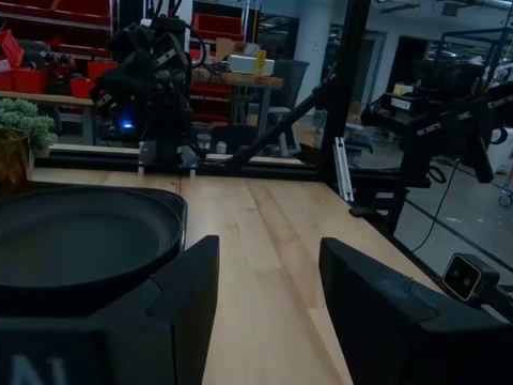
### You're trying to reach the plate @ 61,241. Move left or right?
Left

### Suppose you drive the end effector forward by 0.13 meters. Would you still come up short of the plate @ 61,241? (Y/N)
Y

